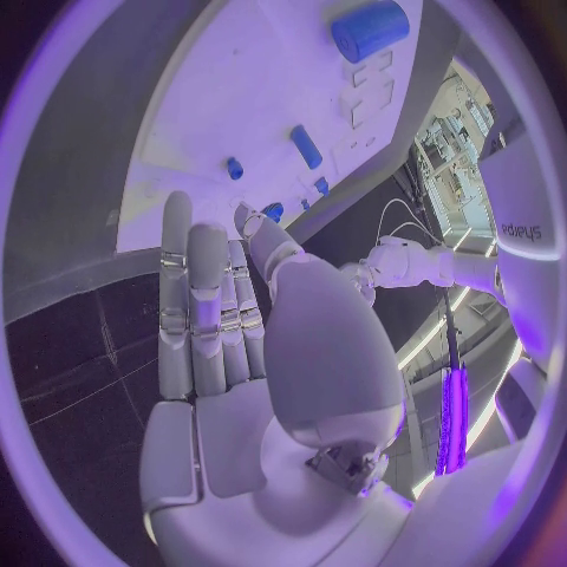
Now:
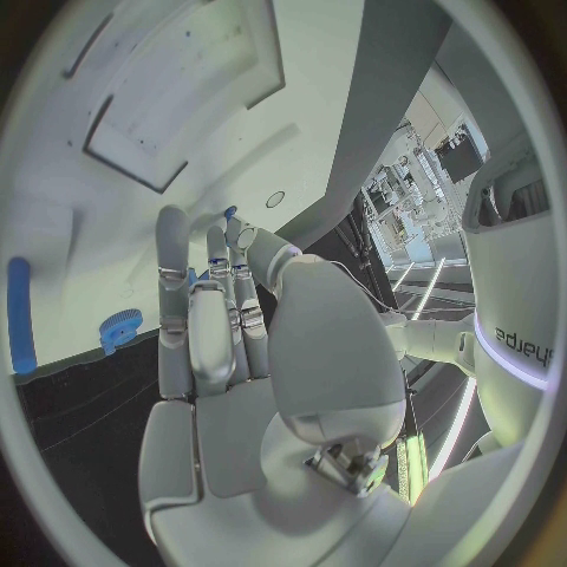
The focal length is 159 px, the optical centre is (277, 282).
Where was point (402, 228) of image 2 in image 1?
[459, 187]
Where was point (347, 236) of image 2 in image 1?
[404, 182]
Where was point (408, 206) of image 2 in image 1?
[464, 163]
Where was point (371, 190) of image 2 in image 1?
[425, 143]
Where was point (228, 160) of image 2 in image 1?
[361, 122]
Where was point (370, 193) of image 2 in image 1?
[424, 146]
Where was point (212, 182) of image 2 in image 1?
[353, 130]
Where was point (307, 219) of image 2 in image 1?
[377, 160]
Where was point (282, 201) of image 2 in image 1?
[370, 144]
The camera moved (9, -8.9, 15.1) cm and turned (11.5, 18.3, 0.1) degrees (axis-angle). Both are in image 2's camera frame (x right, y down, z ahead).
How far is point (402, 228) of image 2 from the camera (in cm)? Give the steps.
In image 1: (459, 187)
Lens distortion: too large to triangulate
Estimated depth ≈ 291.6 cm
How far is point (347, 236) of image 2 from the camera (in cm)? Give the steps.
In image 1: (404, 182)
Lens distortion: too large to triangulate
Estimated depth ≈ 68.3 cm
